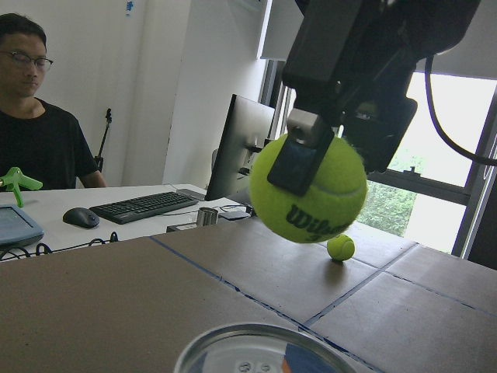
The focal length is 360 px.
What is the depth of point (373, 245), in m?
1.081
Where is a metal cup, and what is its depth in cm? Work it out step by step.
Location: (207, 215)
Edge pixels: (197, 216), (217, 216)
Size in pixels = 217 - 197 = 20 px
Physical size ≈ 5.4 cm
Depth = focal length · physical size / size in pixels = 360 · 5.4 / 20 = 97.2 cm
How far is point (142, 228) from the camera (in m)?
1.113
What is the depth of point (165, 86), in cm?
242.8
